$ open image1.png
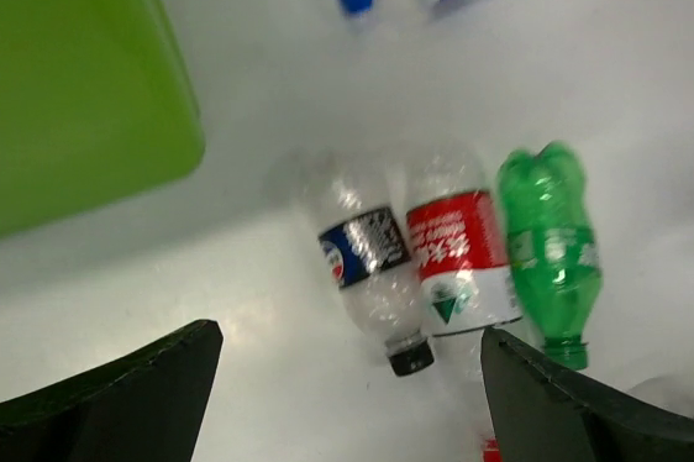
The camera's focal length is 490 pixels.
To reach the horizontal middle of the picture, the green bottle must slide left.
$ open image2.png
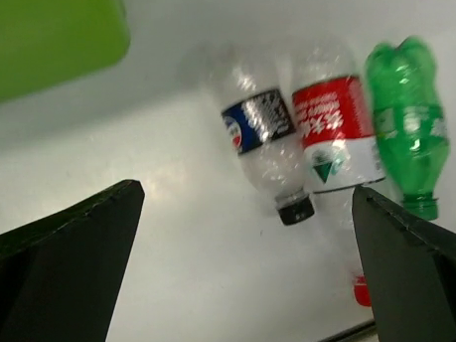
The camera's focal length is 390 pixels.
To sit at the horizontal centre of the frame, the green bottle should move left.
